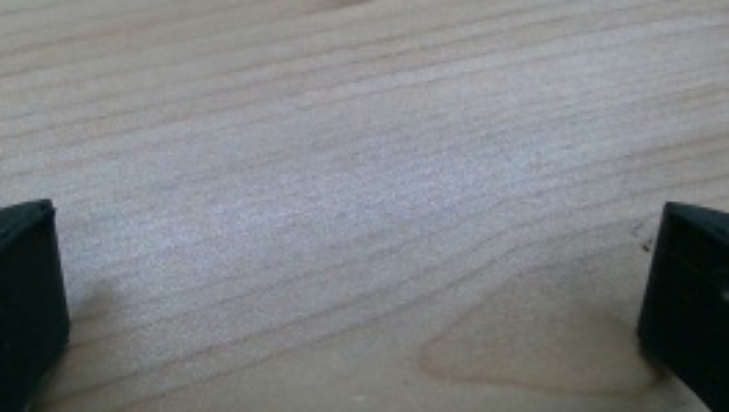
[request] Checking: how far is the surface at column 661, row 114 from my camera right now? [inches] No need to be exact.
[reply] Its depth is about 5in.
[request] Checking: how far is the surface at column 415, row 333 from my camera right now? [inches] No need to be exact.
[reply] Its depth is about 4in.
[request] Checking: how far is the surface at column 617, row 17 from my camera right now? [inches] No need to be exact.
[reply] Its depth is about 5in.
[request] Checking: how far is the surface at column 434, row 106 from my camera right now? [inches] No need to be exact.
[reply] Its depth is about 5in.
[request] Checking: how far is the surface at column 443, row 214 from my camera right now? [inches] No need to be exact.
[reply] Its depth is about 4in.
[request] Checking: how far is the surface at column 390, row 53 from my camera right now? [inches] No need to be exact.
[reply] Its depth is about 5in.
